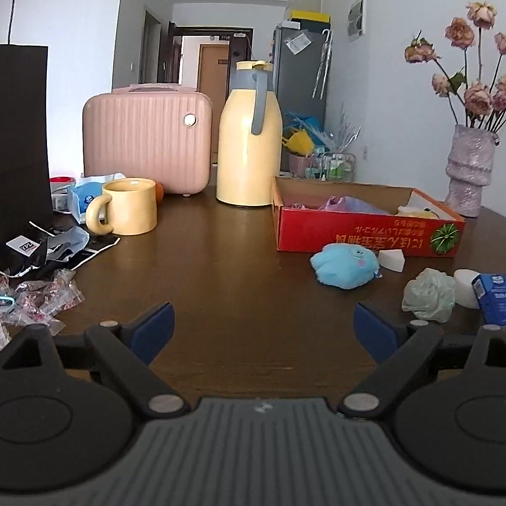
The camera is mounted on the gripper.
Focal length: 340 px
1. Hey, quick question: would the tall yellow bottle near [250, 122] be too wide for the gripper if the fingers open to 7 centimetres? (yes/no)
yes
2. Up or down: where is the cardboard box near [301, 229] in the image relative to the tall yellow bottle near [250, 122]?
down
